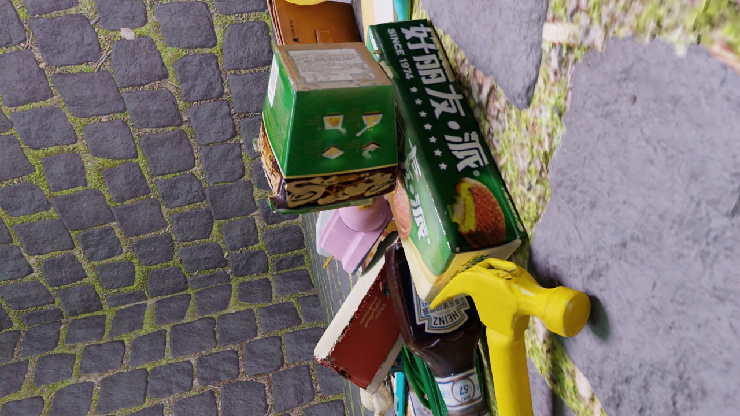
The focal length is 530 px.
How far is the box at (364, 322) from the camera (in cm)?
57.8
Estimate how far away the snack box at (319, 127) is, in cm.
44.9
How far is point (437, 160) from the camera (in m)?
0.45
